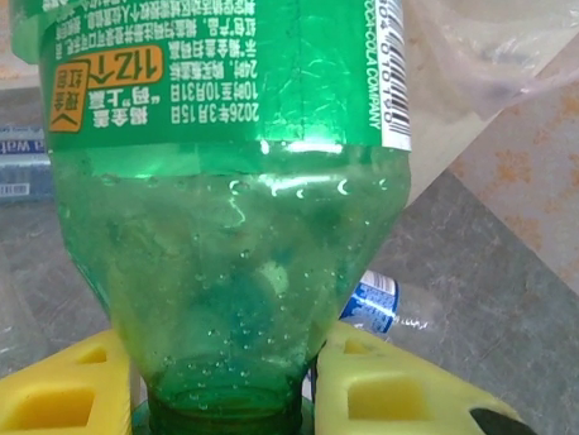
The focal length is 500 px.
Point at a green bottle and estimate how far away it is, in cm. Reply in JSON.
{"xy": [206, 12], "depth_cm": 5.9}
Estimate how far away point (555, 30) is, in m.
0.39
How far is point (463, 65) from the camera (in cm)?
40.5
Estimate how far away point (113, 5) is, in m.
0.06
